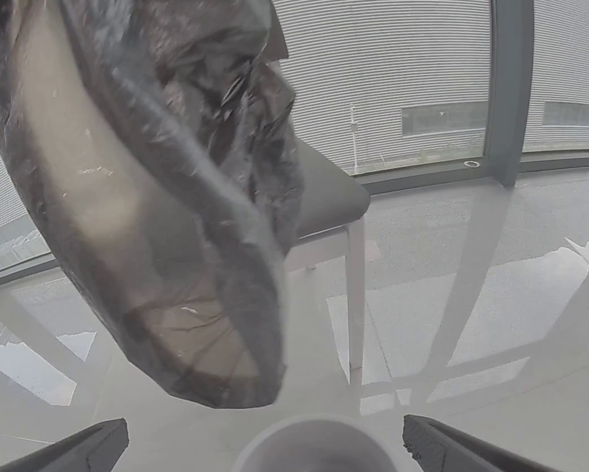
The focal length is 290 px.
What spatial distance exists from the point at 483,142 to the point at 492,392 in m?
1.093

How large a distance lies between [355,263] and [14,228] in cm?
165.3

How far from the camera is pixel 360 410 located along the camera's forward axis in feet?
1.804

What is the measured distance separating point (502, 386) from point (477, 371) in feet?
0.220

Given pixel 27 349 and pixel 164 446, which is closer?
pixel 164 446

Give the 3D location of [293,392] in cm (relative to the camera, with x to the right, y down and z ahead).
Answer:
(0.2, 35.3, 60.6)

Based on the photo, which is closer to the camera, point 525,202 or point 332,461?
point 332,461

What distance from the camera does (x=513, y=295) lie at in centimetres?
71.0

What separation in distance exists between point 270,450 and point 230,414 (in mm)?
273

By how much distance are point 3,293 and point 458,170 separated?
241.5cm

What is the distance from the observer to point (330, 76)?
39.90 inches

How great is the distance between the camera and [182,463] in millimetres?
487

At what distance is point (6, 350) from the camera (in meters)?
0.805

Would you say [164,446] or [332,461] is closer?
[332,461]

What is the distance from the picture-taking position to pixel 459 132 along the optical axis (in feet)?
3.827

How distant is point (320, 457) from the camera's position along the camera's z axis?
431 millimetres

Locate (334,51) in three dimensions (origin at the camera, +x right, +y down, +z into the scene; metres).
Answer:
(0.152, -0.655, 0.962)

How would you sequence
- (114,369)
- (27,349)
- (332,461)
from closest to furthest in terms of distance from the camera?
(332,461) < (114,369) < (27,349)

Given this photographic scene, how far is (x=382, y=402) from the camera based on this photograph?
0.557 metres

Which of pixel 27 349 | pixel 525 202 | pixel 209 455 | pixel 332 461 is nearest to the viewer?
pixel 332 461

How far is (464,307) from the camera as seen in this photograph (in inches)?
28.16

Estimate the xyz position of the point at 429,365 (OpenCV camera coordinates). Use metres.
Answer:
(0.319, 0.288, 0.605)

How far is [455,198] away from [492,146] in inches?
13.09
